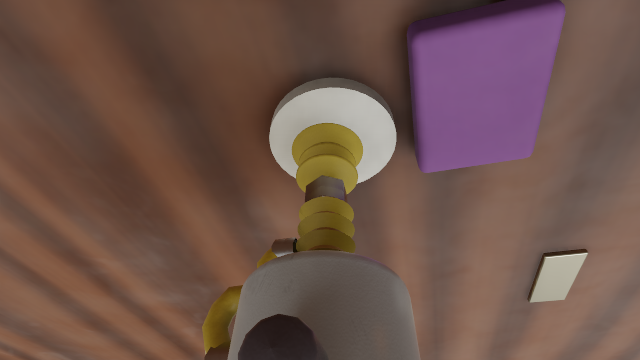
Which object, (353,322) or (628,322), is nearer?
(353,322)

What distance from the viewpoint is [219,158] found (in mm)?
139

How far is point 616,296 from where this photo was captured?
0.208m

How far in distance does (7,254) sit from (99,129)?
0.403 feet

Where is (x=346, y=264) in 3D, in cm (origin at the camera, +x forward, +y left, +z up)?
(7.0, -0.5, -1.7)

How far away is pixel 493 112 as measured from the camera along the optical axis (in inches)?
4.21

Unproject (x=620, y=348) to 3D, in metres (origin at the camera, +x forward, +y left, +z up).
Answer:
(0.263, -0.223, -0.125)

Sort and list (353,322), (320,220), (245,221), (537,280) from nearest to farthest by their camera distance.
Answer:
1. (353,322)
2. (320,220)
3. (245,221)
4. (537,280)

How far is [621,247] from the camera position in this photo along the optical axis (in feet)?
0.571

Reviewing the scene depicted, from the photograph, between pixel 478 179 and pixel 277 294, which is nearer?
pixel 277 294

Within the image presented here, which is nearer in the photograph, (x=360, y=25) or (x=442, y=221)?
(x=360, y=25)

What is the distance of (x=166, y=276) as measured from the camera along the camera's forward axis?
205 mm

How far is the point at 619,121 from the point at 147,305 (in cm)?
26.3

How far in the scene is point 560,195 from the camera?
0.149 metres

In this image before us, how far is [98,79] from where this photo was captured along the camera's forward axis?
116mm

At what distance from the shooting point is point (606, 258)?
7.13 inches

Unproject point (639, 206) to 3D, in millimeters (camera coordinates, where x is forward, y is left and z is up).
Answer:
(153, -138, -11)

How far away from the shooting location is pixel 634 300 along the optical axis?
0.693 feet

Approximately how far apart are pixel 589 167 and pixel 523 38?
0.077 m

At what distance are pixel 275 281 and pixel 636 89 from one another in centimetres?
12.8

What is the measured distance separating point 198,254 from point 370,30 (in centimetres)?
14.2

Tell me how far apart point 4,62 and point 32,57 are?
0.010 metres

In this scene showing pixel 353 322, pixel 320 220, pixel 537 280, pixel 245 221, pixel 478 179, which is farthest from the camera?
pixel 537 280
